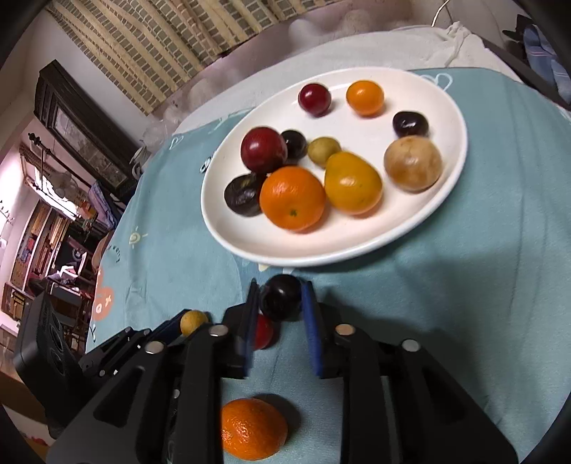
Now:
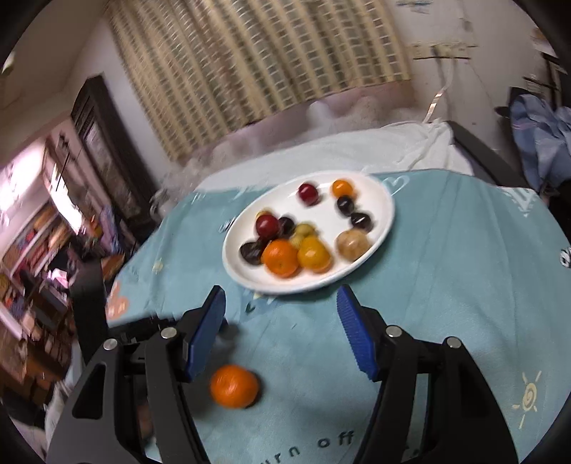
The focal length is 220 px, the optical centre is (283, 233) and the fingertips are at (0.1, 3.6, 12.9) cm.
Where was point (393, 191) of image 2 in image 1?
[441, 88]
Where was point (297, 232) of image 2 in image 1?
[313, 151]
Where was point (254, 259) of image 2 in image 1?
[250, 204]
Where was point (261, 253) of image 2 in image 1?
[258, 194]
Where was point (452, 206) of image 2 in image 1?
[527, 116]
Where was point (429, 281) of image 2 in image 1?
[540, 225]
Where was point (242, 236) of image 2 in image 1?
[228, 172]
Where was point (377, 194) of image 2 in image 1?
[421, 90]
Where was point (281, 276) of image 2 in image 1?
[297, 231]
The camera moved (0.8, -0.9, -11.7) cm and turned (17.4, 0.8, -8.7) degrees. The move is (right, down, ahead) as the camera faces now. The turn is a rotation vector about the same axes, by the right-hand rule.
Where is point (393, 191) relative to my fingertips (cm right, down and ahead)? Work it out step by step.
In image 1: (441, 88)
Lens distortion: too large to triangulate
Depth by eye ≈ 29.9 cm
Right of the camera ≈ 16.6 cm
Down from the camera ≈ -6.3 cm
Offset = (right, down, depth) - fingertips = (16.6, -6.3, 29.9) - (0.1, 3.6, 12.9) = (16.5, -9.9, 17.0) cm
Would closing now pinch that exact spot? no
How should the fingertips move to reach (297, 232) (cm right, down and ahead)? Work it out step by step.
In image 1: (313, 151)
Lens distortion: small
Without the rotation = (313, 151) rotated by (-17.4, -0.8, 8.7) degrees = (315, 226)
Disparity in x = 315 - 297 = 18 px
Pixels from centre = 315 - 283 = 32 px
Depth = (focal length × move right - pixels from centre × move ahead) / disparity = (220 × 0.8 - 32 × (-11.7)) / 18 = (176 - (-374.4)) / 18 = 550.4 / 18 = 30.6 cm
Right of the camera = (x - centre x) × depth / focal length = (297 - 283) × 30.6 / 220 = 1.9 cm
Down from the camera = (y - centre y) × depth / focal length = (232 - 233) × 30.6 / 220 = -0.1 cm
Offset = (right, down, depth) - fingertips = (1.9, -0.1, 30.6) - (0.1, 3.6, 12.9) = (1.8, -3.7, 17.7) cm
Would closing now pinch that exact spot? no
